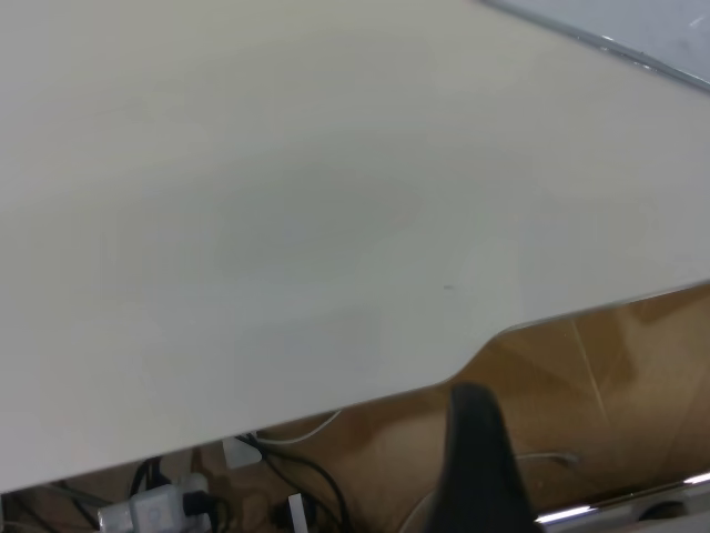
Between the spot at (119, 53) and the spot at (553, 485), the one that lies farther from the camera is the spot at (553, 485).
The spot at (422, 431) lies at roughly 4.1 feet from the camera.
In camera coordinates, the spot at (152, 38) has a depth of 1.7 feet.
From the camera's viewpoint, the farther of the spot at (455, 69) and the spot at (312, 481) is the spot at (312, 481).
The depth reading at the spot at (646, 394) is 4.1 feet.
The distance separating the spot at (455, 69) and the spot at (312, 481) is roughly 3.0 feet.
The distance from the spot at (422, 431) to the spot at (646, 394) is 1.3 feet.
